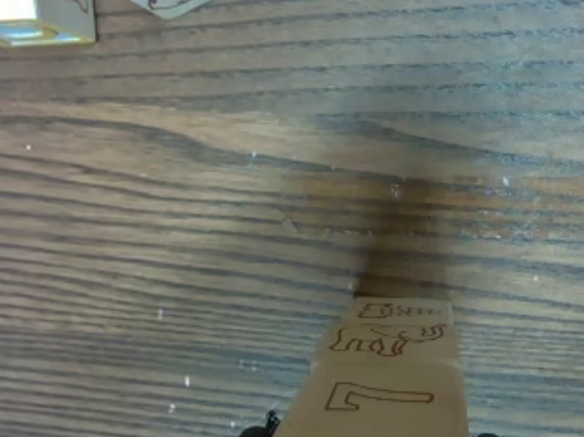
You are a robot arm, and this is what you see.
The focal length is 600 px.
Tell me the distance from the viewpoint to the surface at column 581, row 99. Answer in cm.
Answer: 15.9 cm.
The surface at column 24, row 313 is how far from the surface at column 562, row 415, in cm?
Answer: 17.2 cm.
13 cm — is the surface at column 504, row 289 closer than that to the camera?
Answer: No.
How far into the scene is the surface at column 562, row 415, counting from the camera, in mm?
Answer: 167 mm.
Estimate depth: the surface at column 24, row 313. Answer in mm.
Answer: 204 mm.
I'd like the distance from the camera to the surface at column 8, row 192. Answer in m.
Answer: 0.202 m.
